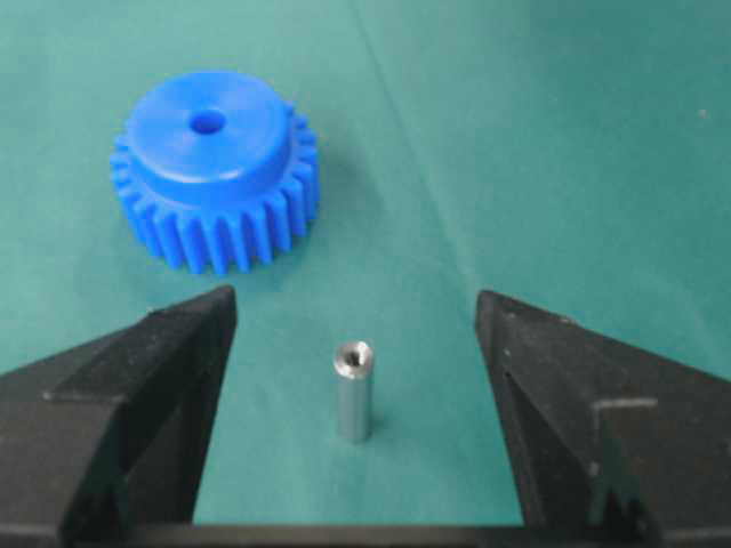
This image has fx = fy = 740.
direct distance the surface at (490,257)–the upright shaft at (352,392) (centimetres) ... 10.3
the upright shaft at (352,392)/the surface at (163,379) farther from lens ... upright shaft at (352,392)
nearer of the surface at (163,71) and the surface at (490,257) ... surface at (490,257)
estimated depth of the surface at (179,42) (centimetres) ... 37.3
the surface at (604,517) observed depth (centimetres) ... 9.4
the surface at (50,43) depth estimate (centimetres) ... 37.2
